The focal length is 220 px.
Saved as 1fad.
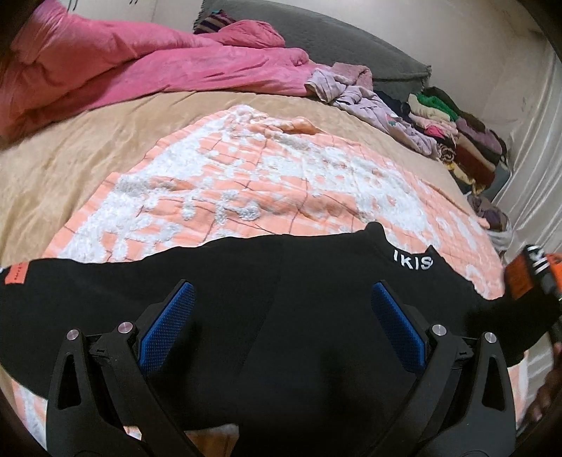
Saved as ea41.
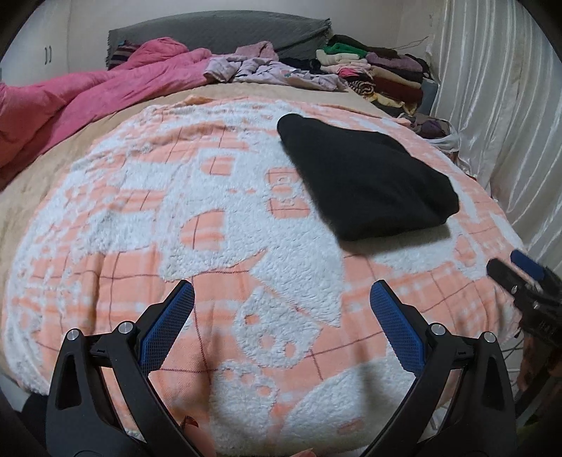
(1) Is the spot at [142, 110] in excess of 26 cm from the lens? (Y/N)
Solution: Y
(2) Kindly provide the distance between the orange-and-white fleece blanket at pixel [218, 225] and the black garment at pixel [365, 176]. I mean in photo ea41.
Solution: ~15.8 cm
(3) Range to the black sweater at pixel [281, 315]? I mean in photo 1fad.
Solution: Depth: 15.9 cm.
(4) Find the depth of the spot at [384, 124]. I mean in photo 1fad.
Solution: I'd say 75.5 cm.
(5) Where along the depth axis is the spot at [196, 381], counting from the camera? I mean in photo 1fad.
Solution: Maybe 10.5 cm.
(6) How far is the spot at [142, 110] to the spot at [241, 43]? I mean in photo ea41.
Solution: Just about 150.7 cm.
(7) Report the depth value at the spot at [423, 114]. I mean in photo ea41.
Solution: 140.9 cm or so.
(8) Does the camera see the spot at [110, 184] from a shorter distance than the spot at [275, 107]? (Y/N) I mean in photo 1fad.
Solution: Y
